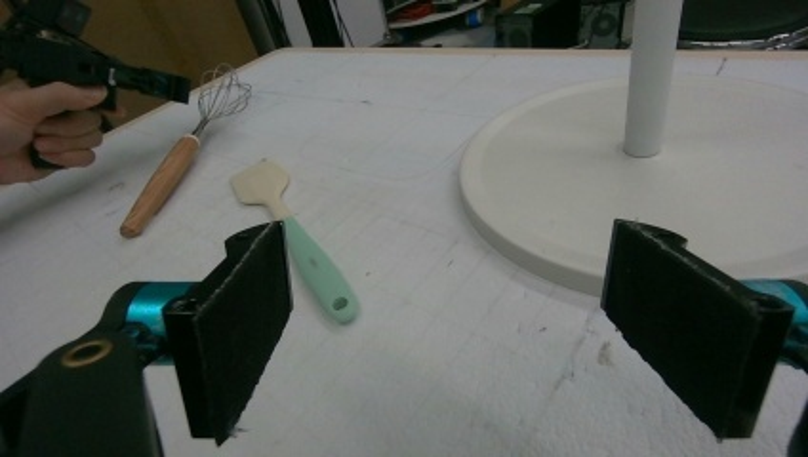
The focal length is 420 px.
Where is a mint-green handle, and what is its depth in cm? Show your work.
Location: (324, 280)
Endpoints: (303, 279), (331, 260)
Apparent span = √((331 - 303)² + (279 - 260)²) = 34 px
Physical span ≈ 1.8 cm
Depth = focal length · physical span / apparent span = 420 · 1.8 / 34 = 22.2 cm
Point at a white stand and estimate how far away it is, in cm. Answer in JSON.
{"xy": [551, 178], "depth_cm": 23.3}
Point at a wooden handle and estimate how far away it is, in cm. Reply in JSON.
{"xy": [170, 174], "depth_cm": 35.2}
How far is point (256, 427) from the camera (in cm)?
16.9
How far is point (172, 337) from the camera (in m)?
0.062
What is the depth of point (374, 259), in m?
0.231
